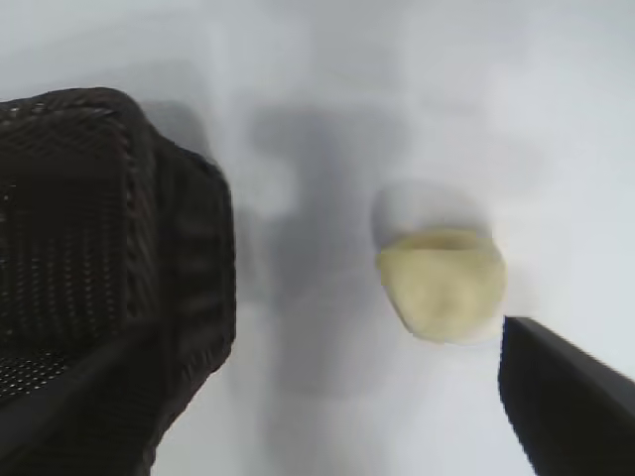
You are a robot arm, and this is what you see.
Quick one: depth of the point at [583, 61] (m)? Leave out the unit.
0.244
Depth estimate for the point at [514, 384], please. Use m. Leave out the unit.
0.112
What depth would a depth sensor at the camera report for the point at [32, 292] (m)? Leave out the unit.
0.398
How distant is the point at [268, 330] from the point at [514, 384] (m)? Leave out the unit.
0.214
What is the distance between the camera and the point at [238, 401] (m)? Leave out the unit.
0.317
